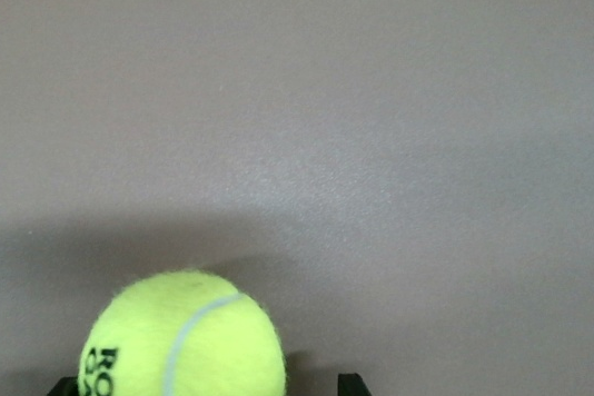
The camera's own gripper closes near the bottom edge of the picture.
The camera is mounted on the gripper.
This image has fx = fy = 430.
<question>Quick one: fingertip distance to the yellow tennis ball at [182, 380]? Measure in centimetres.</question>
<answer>5.3</answer>
